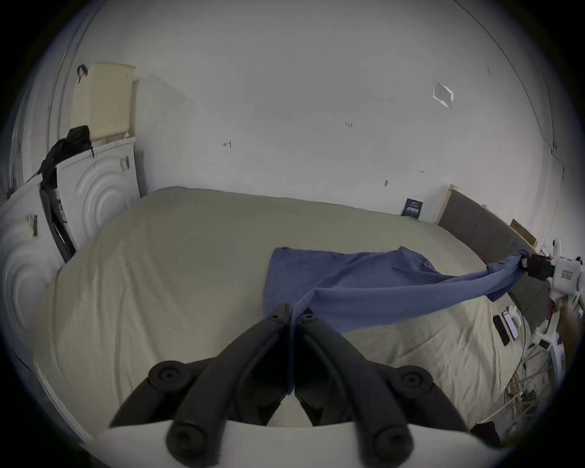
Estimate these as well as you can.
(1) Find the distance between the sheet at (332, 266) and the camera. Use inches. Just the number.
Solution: 18.9
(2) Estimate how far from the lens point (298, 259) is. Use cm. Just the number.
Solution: 48.5
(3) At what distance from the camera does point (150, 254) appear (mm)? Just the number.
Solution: 393
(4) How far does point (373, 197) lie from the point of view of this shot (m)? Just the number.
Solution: 1.018
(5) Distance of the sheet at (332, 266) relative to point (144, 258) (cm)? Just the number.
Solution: 55.1
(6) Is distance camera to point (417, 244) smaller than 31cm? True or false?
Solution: False
